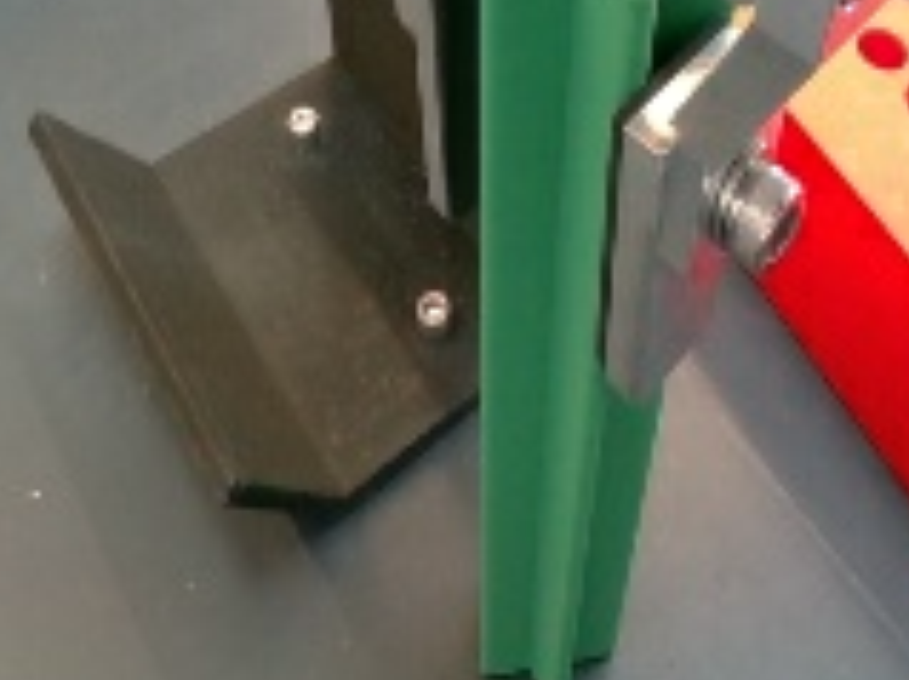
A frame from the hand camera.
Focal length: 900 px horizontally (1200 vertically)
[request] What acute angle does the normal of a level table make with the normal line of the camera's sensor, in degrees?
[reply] ~40 degrees.
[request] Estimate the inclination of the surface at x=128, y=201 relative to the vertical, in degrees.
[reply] ~39 degrees.
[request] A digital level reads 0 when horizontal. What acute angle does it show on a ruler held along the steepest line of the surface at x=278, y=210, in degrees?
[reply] ~0 degrees.
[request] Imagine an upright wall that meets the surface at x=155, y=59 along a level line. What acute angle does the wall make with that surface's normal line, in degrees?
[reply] ~0 degrees.
